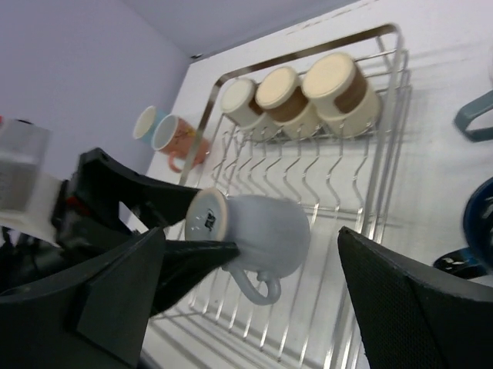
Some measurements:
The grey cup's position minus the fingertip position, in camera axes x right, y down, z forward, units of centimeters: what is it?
[1.7, 1.7, 12.0]
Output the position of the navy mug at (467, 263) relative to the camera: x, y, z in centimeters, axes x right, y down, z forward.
[16.6, 5.7, 23.0]
